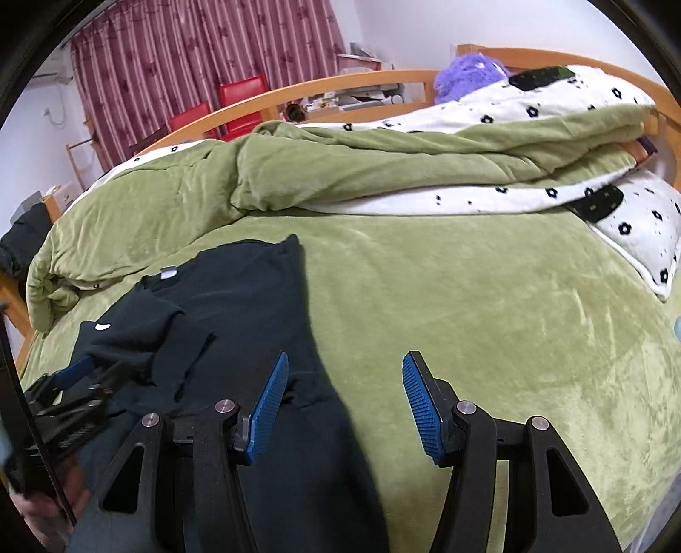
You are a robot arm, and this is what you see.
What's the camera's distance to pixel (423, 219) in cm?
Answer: The depth at pixel (423, 219) is 38.7 cm.
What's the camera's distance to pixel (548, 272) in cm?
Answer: The depth at pixel (548, 272) is 26.4 cm.
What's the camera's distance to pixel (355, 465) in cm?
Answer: The depth at pixel (355, 465) is 16.1 cm.
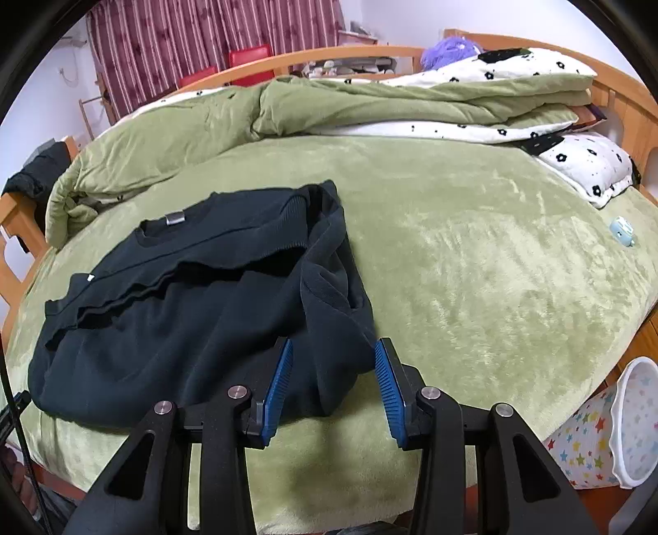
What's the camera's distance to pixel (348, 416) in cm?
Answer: The depth at pixel (348, 416) is 15.6 cm.
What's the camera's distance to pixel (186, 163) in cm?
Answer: The depth at pixel (186, 163) is 55.6 cm.
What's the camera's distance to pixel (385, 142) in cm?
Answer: The depth at pixel (385, 142) is 45.8 cm.
